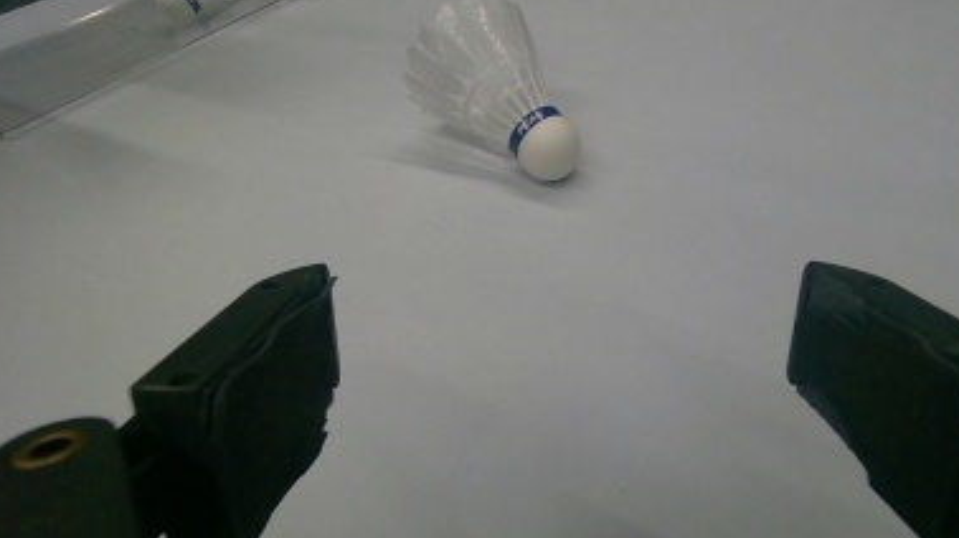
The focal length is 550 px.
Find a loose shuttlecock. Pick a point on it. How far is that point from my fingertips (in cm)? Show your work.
Where the fingertips would meet: at (560, 285), depth ≈ 11.2 cm
Loose shuttlecock: at (493, 82), depth ≈ 22.0 cm
Ahead = object depth - fingertip depth = 22.0 - 11.2 = 10.8 cm
Right of the fingertips ≈ -1.8 cm
Down from the fingertips ≈ -7.5 cm
Total distance = sqrt(ahead^2 + right^2 + down^2) = sqrt(10.8^2 + (-1.8)^2 + (-7.5)^2) = 13.3 cm
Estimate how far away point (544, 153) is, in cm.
21.2
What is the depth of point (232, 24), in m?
0.406
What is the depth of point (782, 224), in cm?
19.5
